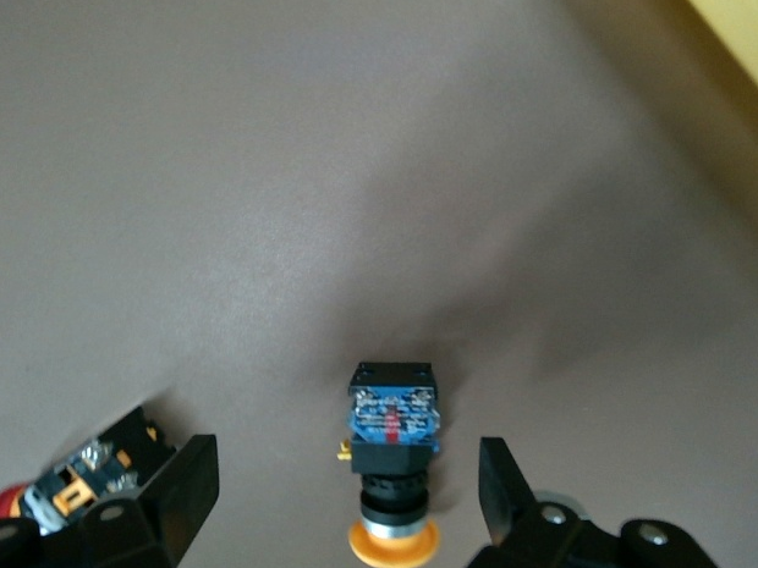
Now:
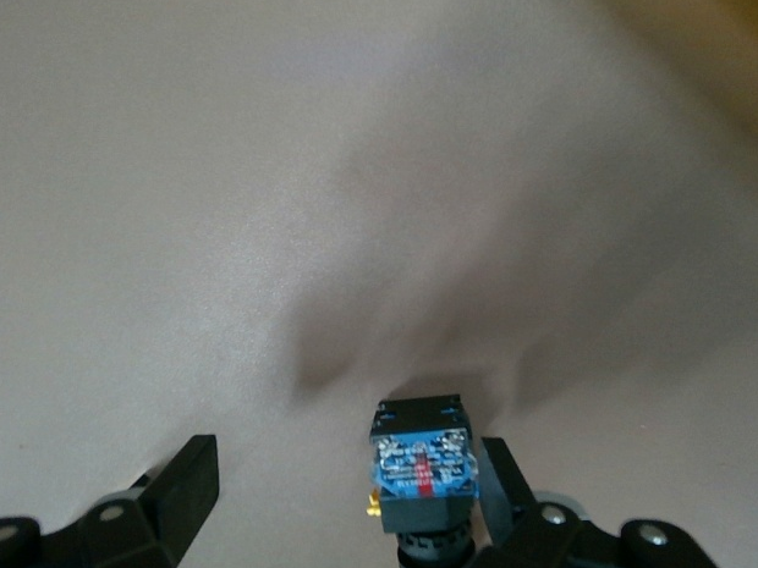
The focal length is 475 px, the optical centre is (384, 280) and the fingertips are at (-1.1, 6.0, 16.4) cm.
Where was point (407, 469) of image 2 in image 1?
[378, 418]
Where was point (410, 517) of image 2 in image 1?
[375, 460]
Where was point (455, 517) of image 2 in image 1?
[414, 464]
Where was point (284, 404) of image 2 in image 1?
[274, 356]
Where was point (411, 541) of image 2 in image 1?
[374, 483]
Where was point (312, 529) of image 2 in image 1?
[285, 471]
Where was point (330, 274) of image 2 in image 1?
[331, 243]
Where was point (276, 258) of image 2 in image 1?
[285, 223]
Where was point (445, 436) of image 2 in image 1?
[415, 393]
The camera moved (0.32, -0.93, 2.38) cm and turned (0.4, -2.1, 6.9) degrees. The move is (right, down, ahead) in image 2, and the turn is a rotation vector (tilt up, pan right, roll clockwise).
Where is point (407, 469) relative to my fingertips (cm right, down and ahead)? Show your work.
In image 1: (378, 418)
Lens distortion: small
Corrected for the turn = (378, 418) rotated by (-0.4, 2.1, -6.9) degrees = (412, 420)
Shift in y = 420 - 469 = -49 px
Pixels from centre = 420 - 280 = 140 px
Depth = (focal length * move down - pixels from centre * move ahead) / shift = (475 * (-0.93) - 140 * 2.38) / (-49) = (-441.75 - 333.2) / (-49) = -774.95 / (-49) = 15.8 cm
Right of the camera = (x - centre x) * depth / focal length = (407 - 384) * 15.8 / 475 = 0.8 cm
Down from the camera = (y - centre y) * depth / focal length = (469 - 280) * 15.8 / 475 = 6.3 cm
Offset = (right, down, depth) - fingertips = (0.8, 6.3, 15.8) - (-1.1, 6.0, 16.4) = (1.9, 0.3, -0.6) cm
Between the fingers? yes
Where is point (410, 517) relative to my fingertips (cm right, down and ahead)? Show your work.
In image 1: (375, 460)
Lens distortion: small
Corrected for the turn = (375, 460) rotated by (-0.4, 2.1, -6.9) degrees = (414, 463)
Shift in y = 463 - 517 = -54 px
Pixels from centre = 463 - 280 = 183 px
Depth = (focal length * move down - pixels from centre * move ahead) / shift = (475 * (-0.93) - 183 * 2.38) / (-54) = (-441.75 - 435.54) / (-54) = -877.29 / (-54) = 16.2 cm
Right of the camera = (x - centre x) * depth / focal length = (410 - 384) * 16.2 / 475 = 0.9 cm
Down from the camera = (y - centre y) * depth / focal length = (517 - 280) * 16.2 / 475 = 8.1 cm
Offset = (right, down, depth) - fingertips = (0.9, 8.1, 16.2) - (-1.1, 6.0, 16.4) = (2.0, 2.1, -0.2) cm
Between the fingers? no
